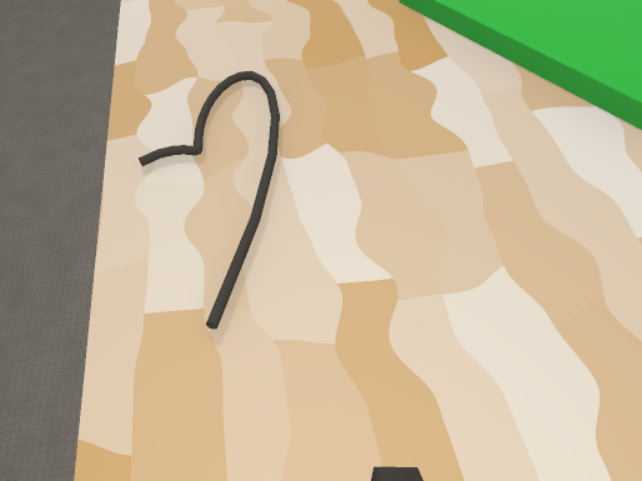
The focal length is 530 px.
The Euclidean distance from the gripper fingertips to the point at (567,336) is 20 cm.
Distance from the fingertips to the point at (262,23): 42 cm.
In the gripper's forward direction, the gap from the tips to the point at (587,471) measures 6 cm.
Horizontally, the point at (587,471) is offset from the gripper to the right.
